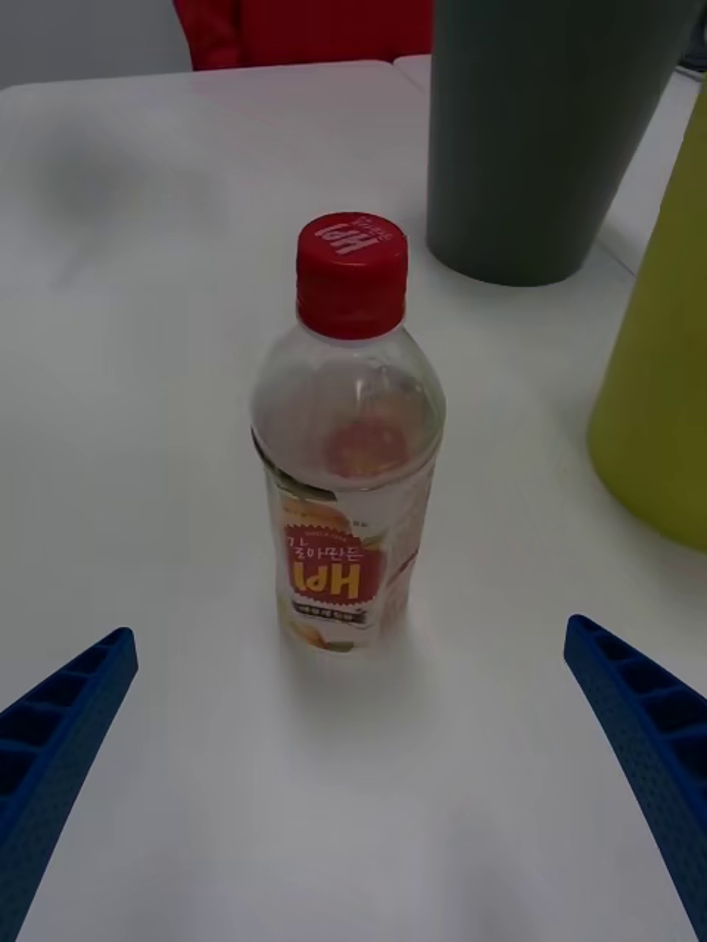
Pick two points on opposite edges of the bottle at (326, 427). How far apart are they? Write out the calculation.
Actual size ≈ 6.1 cm
Edge pixels: (252, 412), (436, 450)
Size in pixels = √((436 − 252)² + (450 − 412)²) = 188 px
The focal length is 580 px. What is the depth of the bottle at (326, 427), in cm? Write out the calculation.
Distance = focal length × actual size ÷ size in pixels = 580 × 6.1 ÷ 188 = 18.8 cm
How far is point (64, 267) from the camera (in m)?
0.51
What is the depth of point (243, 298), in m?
0.50
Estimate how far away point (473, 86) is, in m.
0.41
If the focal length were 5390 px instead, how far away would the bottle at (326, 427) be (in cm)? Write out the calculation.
Distance = focal length × actual size ÷ size in pixels = 5390 × 6.1 ÷ 188 = 174.9 cm
